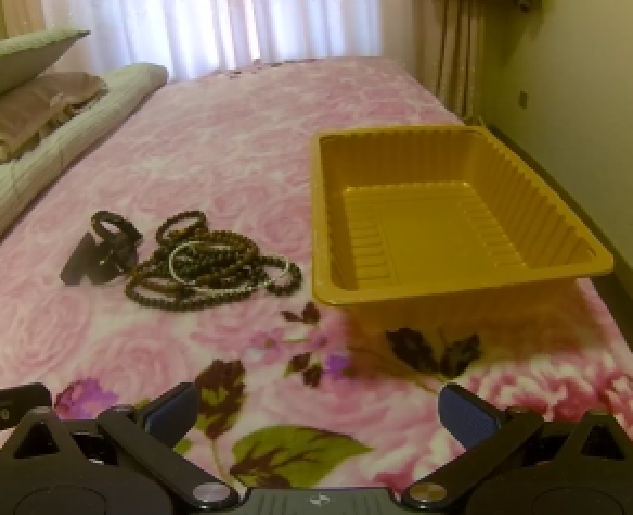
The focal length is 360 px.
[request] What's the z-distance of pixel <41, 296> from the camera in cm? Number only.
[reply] 33.6
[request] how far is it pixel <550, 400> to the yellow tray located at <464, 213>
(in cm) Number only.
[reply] 22.2
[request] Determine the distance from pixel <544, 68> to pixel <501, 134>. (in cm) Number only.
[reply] 57.5
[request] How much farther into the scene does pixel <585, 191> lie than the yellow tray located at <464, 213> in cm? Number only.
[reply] 87.6
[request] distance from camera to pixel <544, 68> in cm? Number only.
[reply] 136.5
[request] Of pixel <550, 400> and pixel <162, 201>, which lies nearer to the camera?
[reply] pixel <550, 400>
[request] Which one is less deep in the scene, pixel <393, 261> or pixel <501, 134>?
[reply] pixel <393, 261>
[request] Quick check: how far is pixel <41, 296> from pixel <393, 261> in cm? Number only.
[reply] 38.5
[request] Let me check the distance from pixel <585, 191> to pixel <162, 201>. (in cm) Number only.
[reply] 156.6
